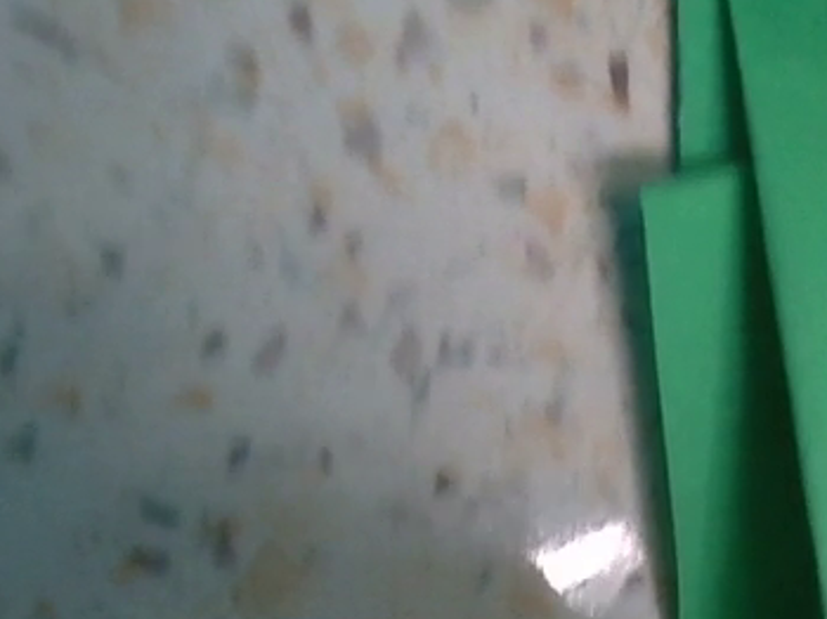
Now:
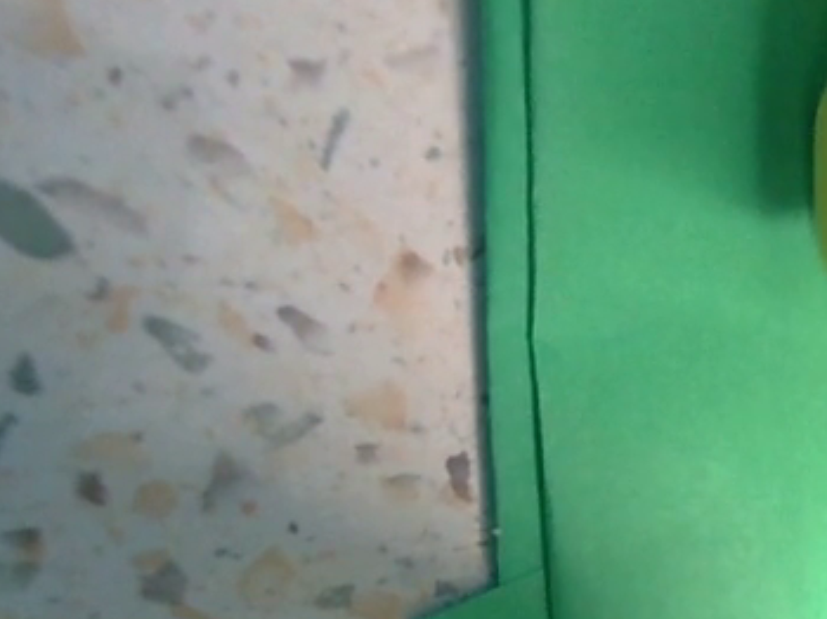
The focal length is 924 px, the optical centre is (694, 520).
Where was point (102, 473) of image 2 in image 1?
[309, 8]
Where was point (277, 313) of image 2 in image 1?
out of view
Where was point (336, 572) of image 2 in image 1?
[512, 161]
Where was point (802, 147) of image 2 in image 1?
out of view
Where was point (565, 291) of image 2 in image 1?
out of view
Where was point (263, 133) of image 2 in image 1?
out of view
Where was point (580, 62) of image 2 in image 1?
out of view
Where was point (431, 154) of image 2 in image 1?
out of view
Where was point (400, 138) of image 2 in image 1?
out of view
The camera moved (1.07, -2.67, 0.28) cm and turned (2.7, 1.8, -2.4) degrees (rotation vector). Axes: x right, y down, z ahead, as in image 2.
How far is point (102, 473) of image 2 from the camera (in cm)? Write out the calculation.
Match in image 1: (309, 8)
Lens distortion: small
Without the rotation = (309, 8) rotated by (-2.7, -1.8, 2.4) degrees = (305, 41)
Disparity in y = 41 − 473 = -432 px
Pixels from centre = 41 − 520 = -479 px
Depth = (focal length × move down − pixels from centre × move ahead) / disparity = (924 × (-2.67) − (-479) × 0.28) / (-432) = (-2467.08 − (-134.12)) / (-432) = -2332.96 / (-432) = 5.4 cm
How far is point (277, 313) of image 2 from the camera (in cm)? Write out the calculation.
Match in image 1: out of view, so can't triangulate
Estimated depth ≈ 5.7 cm
